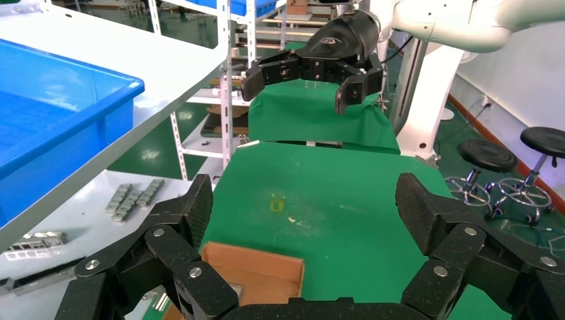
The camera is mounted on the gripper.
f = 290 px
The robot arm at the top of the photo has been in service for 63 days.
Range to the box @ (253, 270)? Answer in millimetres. 513 mm
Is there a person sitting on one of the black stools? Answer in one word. No
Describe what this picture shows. A gripper's black jaws frame a green-covered table with an open cardboard box at its near edge, while another robot arm with a black gripper hangs above the far end, with a blue bin on the left and black stools on the right.
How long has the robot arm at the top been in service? 63 days
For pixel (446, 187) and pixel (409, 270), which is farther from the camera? pixel (446, 187)
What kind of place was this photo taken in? It looks like an indoor robotics lab or workshop with tables, shelves and stools.
